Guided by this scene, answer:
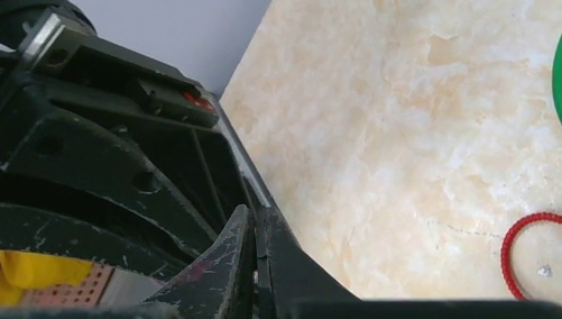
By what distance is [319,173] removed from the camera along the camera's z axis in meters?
0.524

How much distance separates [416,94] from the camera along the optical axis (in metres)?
0.437

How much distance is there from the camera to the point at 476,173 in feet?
1.224

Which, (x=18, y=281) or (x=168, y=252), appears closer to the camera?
(x=168, y=252)

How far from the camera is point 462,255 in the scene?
368 millimetres

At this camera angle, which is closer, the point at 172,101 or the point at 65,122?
the point at 65,122

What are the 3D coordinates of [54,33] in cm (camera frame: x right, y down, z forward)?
(-6.2, -3.5, 13.1)

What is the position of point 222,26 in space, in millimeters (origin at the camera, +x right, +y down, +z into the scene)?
(-89, -203, 734)

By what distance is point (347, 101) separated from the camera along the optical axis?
0.511m

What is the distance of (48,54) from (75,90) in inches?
0.46

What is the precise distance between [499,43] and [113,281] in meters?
0.793

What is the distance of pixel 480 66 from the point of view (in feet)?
1.277

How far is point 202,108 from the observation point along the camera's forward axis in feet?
0.622

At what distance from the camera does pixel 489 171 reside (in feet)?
1.196

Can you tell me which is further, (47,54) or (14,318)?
(47,54)

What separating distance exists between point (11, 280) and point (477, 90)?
75.5 cm

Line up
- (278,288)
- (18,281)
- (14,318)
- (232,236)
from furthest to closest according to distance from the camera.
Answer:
(18,281)
(232,236)
(278,288)
(14,318)

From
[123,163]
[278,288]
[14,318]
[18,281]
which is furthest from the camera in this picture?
[18,281]

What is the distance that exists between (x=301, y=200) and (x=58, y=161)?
41.4 centimetres

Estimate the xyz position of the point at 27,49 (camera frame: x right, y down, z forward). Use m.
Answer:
(-0.070, -0.030, 0.131)

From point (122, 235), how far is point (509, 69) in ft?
1.048

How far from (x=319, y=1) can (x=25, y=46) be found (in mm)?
504

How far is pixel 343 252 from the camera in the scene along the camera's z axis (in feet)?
1.534
